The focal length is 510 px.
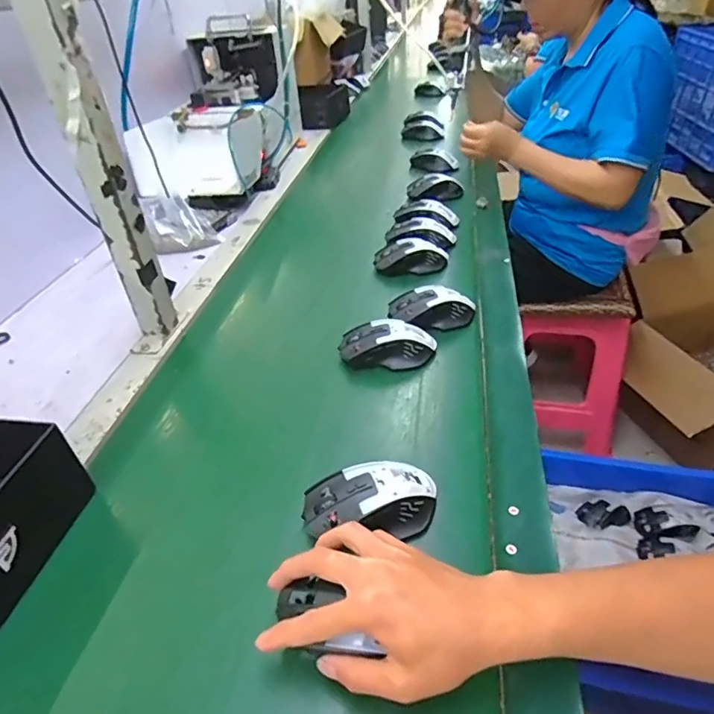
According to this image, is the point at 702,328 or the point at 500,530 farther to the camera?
the point at 702,328

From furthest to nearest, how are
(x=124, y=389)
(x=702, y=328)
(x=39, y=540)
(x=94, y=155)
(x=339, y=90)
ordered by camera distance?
(x=339, y=90)
(x=702, y=328)
(x=124, y=389)
(x=94, y=155)
(x=39, y=540)

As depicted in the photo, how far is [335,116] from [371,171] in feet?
0.838

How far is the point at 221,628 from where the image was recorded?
531 millimetres

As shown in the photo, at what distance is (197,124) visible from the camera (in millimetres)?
1132

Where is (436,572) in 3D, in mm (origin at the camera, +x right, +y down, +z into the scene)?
(52, 142, 335)

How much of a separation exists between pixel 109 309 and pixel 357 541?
0.571 m

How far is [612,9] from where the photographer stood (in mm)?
940

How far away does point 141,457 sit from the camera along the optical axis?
0.571 metres

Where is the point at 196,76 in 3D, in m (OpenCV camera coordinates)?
(-0.383, -0.669, 1.213)

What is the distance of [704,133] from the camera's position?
1954 mm

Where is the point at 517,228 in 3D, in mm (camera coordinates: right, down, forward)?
(374, -299, 1185)

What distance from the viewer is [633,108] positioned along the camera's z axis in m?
0.871

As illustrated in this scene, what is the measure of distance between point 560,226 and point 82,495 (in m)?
1.006

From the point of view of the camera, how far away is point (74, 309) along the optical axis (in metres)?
0.763

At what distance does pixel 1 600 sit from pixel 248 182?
2.724 ft

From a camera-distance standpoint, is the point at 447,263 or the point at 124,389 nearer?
the point at 124,389

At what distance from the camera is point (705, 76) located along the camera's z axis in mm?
1893

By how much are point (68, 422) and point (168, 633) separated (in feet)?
0.861

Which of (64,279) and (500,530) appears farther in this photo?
(64,279)

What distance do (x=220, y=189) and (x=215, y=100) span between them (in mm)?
208

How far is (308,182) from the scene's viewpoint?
4.709 feet

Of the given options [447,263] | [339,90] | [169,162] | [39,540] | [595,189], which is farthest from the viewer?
[339,90]
